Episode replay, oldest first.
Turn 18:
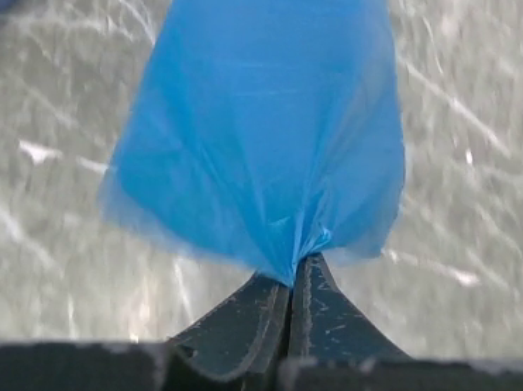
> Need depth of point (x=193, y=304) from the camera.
14.4 in
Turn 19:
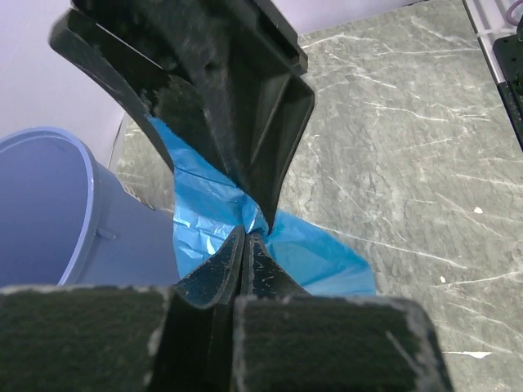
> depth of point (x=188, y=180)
6.5 in
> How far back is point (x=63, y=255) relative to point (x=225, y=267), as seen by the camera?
14.4 in
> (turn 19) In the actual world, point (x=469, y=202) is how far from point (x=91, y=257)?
18.0 in
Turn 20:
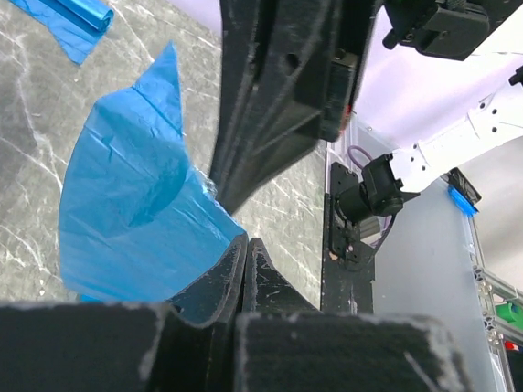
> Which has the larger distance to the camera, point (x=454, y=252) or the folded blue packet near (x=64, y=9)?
point (x=454, y=252)
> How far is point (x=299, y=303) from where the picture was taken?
3.2 in
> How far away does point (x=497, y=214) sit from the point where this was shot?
47.6 in
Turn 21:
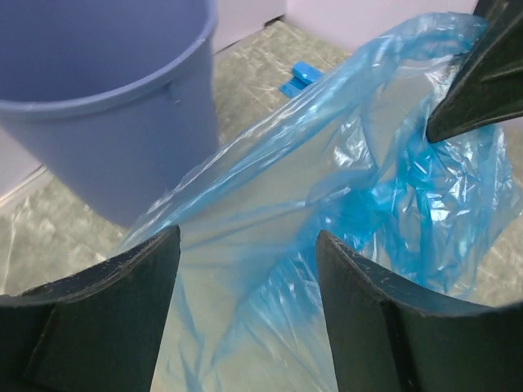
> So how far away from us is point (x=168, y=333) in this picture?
15.6 in
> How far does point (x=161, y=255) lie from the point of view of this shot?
4.8 in
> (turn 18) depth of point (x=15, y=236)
14.3 in
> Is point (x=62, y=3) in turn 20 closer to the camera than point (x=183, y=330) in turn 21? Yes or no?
no
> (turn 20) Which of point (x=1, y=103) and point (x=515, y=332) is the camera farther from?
point (x=515, y=332)
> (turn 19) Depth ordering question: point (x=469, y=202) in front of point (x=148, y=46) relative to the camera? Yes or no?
no
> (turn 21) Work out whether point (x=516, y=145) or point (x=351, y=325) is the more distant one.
point (x=516, y=145)
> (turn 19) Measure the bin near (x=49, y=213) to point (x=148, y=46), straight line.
14.6 in
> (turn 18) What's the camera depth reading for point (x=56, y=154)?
14.6 in
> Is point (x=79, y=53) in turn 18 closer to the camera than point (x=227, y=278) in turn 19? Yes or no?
no
